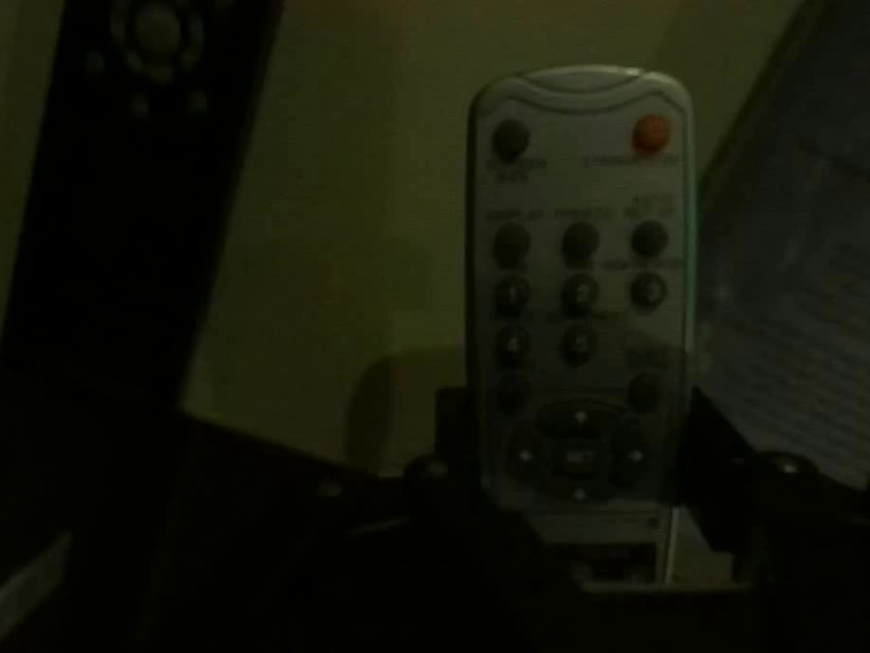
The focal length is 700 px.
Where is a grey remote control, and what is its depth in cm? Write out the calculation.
Position in the image: (581, 236)
Endpoints: (467, 325), (692, 325)
Size in the image = 692 - 467 = 225 px
Real size ~ 4.5 cm
Distance from the camera = focal length * real size / size in the image = 700 * 4.5 / 225 = 14.0 cm
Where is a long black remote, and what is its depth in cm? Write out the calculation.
Position in the image: (158, 58)
Endpoints: (36, 160), (228, 206)
Size in the image = sqrt((228 - 36)**2 + (206 - 160)**2) = 197 px
Real size ~ 5.3 cm
Distance from the camera = focal length * real size / size in the image = 700 * 5.3 / 197 = 18.8 cm
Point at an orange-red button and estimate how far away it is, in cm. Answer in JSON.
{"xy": [650, 139], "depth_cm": 13.1}
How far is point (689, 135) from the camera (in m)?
0.13
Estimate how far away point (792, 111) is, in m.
0.17
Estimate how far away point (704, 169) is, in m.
0.19
